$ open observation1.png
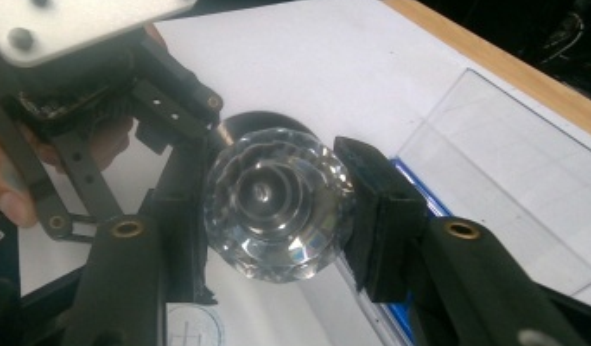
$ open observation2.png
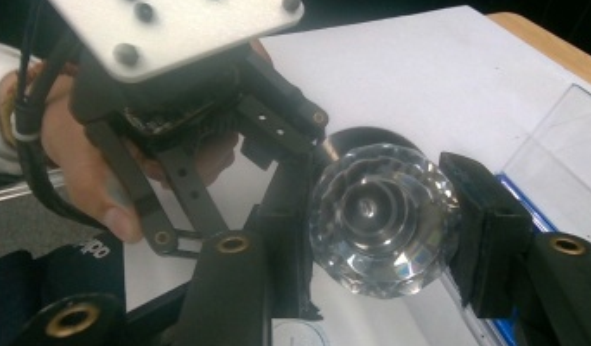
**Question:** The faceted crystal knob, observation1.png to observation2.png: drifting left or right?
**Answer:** right

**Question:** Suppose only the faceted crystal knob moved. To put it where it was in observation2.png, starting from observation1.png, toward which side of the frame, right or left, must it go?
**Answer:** right

